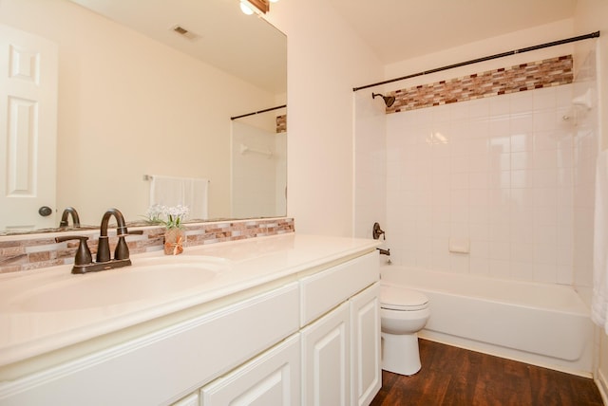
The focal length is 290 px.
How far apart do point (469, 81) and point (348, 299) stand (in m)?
2.44

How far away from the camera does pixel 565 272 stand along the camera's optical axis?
2225 mm

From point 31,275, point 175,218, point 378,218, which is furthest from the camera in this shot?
point 378,218

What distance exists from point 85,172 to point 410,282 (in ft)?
8.74

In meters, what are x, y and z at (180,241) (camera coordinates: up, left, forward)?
(-0.14, 0.45, 1.04)

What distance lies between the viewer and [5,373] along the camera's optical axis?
367 millimetres

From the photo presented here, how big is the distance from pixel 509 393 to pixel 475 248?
1.26m

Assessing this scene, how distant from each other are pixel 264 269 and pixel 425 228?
2389mm

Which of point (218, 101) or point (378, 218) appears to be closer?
point (218, 101)

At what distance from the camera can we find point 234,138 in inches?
56.3

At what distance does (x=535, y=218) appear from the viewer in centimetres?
234

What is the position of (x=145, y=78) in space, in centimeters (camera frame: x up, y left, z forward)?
(46, 59, 107)

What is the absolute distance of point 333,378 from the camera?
105cm

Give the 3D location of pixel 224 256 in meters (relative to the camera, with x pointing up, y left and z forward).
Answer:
(-0.18, 0.27, 0.99)

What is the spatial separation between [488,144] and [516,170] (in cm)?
30

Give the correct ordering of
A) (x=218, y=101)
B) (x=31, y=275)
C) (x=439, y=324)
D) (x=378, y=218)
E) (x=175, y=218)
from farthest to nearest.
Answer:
(x=378, y=218)
(x=439, y=324)
(x=218, y=101)
(x=175, y=218)
(x=31, y=275)

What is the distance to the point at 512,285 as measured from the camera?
2.33m

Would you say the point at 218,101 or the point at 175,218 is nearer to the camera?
the point at 175,218

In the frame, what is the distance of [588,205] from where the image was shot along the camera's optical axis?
183 centimetres

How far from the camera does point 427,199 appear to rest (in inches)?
110

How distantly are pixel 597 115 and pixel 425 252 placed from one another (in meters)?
1.59

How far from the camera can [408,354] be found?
176 centimetres
